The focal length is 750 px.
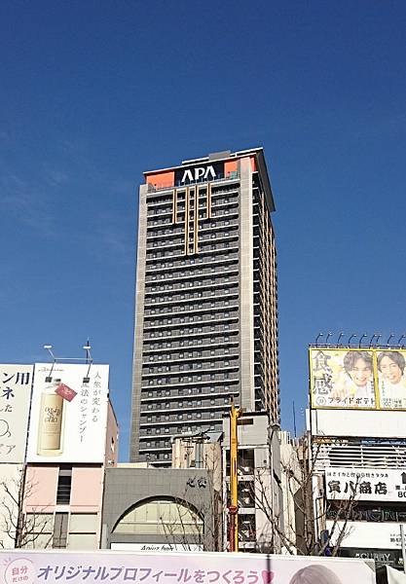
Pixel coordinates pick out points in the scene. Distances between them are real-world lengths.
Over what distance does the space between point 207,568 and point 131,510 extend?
35974 mm

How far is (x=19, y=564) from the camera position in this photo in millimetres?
11352

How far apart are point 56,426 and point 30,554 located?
35203 millimetres

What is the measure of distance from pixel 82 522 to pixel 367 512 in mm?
19019

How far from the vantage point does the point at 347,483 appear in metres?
50.1

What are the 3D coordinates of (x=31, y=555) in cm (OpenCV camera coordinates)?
(-260, 400, 1140)

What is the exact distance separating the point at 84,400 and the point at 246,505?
12.0 m

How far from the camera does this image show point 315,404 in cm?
5344

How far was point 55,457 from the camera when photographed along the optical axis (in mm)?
45281

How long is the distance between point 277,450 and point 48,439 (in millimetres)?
17109

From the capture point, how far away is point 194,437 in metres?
57.5

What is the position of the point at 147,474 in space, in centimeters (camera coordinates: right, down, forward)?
(-343, 1129, 4638)

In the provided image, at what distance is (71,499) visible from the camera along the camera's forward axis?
45094mm

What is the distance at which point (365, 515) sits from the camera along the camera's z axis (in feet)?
164

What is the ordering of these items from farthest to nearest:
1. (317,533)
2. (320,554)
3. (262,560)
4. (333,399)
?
(333,399) → (317,533) → (320,554) → (262,560)

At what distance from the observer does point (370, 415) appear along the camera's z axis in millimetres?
53250

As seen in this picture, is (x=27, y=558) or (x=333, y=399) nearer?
(x=27, y=558)

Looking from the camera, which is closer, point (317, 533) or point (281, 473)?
point (317, 533)

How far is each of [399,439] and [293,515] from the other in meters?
9.39

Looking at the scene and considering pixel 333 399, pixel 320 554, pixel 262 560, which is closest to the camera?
pixel 262 560

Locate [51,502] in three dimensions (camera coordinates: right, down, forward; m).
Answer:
(-9.09, 12.61, 44.88)

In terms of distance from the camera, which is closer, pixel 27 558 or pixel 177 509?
pixel 27 558

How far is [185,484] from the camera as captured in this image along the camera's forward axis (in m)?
46.0
